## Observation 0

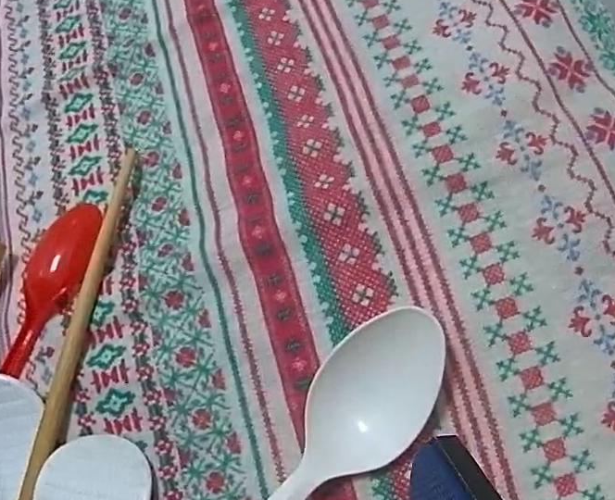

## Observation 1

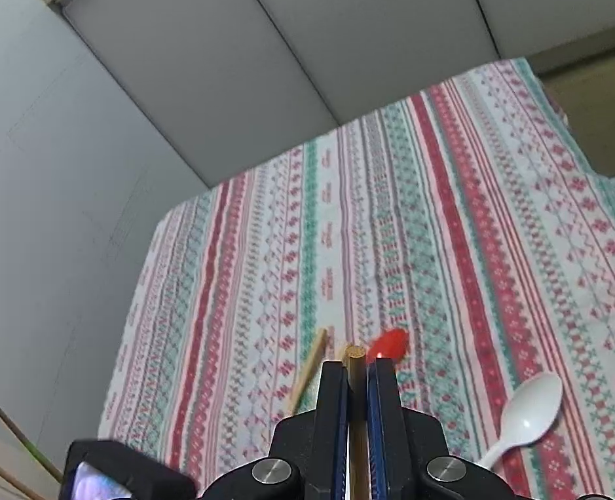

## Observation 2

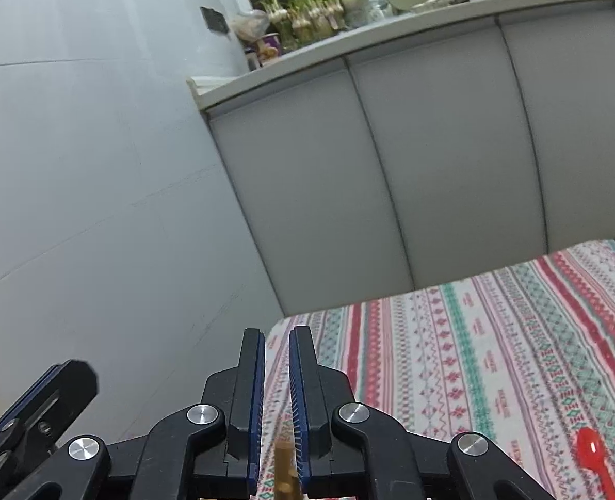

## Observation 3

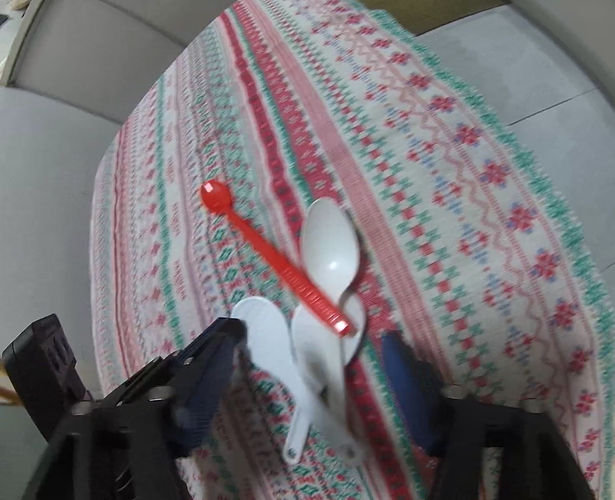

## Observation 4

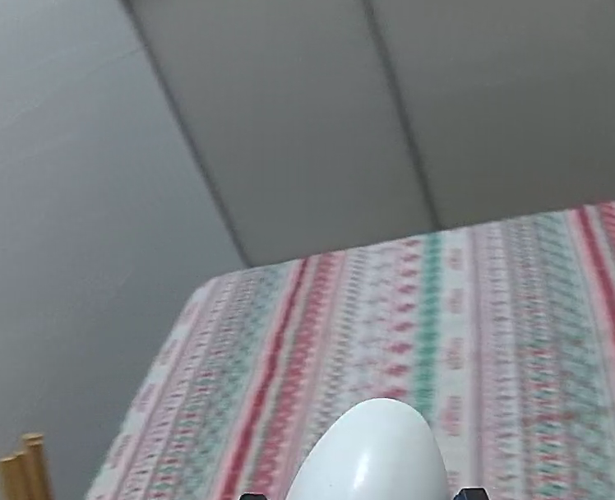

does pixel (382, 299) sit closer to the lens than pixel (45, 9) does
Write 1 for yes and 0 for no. 1
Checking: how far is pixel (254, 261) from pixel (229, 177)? 18.8cm
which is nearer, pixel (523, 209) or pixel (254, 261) pixel (523, 209)
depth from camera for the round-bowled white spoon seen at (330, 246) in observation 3 16.5cm
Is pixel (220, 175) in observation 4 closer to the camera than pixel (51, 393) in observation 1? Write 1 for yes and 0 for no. 0
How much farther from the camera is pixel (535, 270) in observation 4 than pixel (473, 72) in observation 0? 30.5cm
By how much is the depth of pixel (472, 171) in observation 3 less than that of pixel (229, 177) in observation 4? 100.3cm
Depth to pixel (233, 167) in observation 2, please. 98.4cm
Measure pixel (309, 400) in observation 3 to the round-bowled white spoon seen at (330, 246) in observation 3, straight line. 9.6cm
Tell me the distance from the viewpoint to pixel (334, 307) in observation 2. 109.3cm
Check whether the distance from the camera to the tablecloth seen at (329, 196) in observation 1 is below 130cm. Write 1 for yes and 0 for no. 1
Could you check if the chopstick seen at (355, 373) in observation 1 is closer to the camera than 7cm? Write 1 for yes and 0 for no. 0
